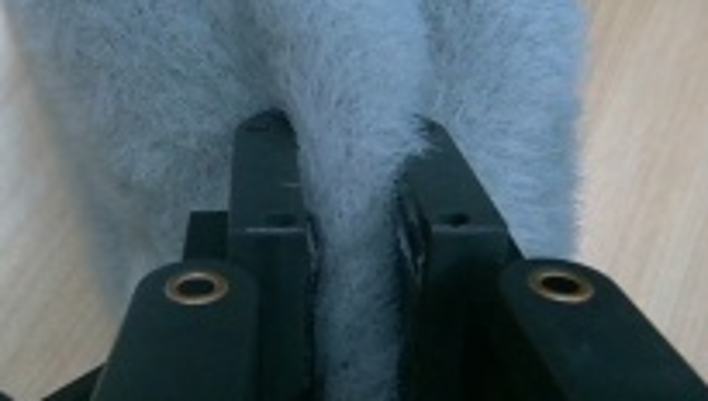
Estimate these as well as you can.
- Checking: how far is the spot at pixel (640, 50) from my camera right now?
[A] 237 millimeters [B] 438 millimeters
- A
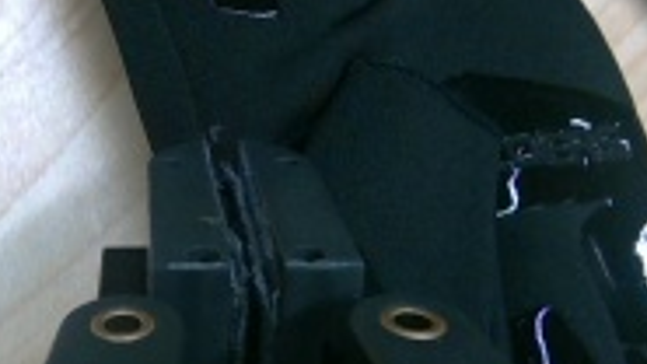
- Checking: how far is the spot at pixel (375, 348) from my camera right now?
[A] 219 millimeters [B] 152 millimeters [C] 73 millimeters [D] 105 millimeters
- C
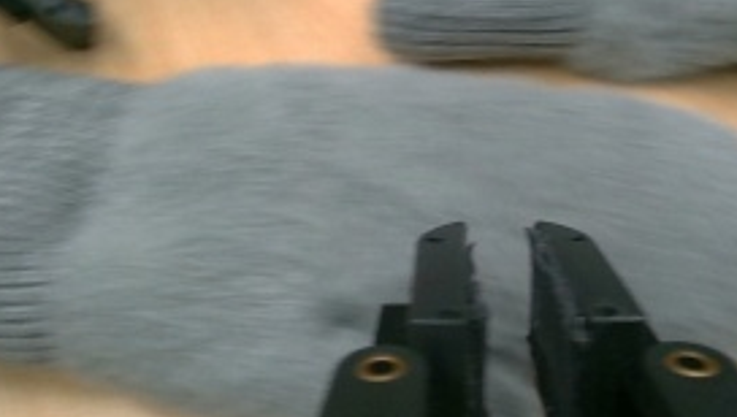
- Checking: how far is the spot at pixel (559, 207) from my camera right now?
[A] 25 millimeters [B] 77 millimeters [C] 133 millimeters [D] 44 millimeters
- C
